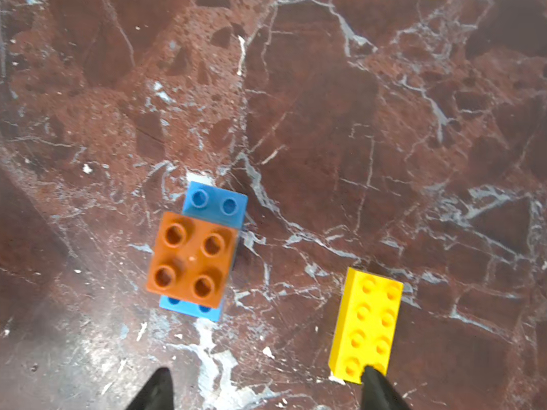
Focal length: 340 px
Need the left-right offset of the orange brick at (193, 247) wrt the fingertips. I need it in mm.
31mm left
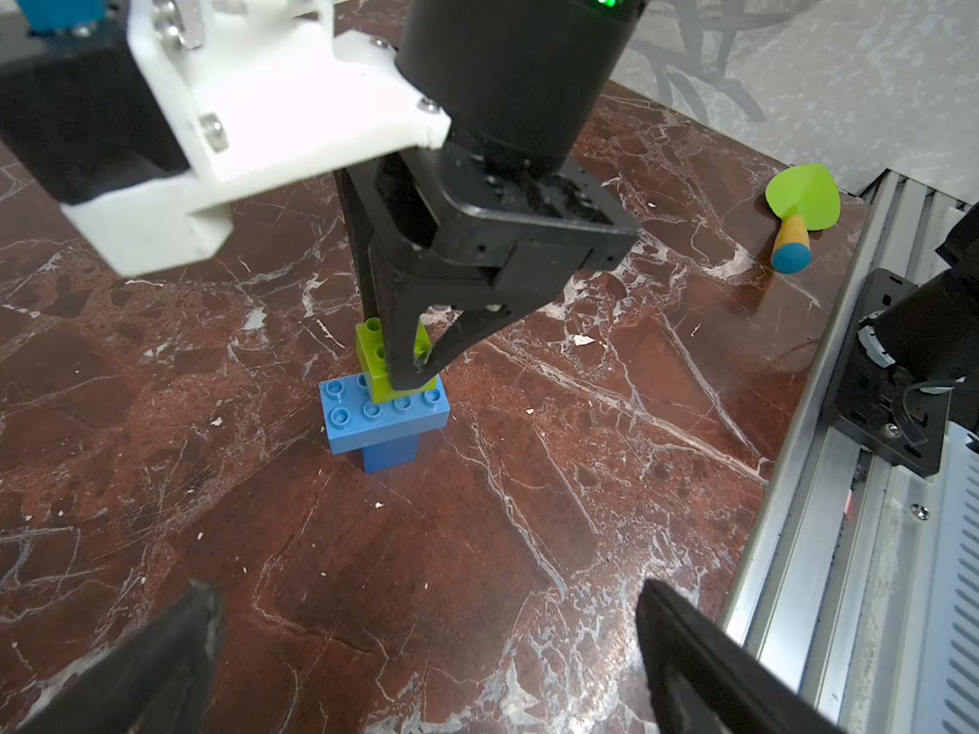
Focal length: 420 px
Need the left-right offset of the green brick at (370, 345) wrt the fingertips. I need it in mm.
27mm left
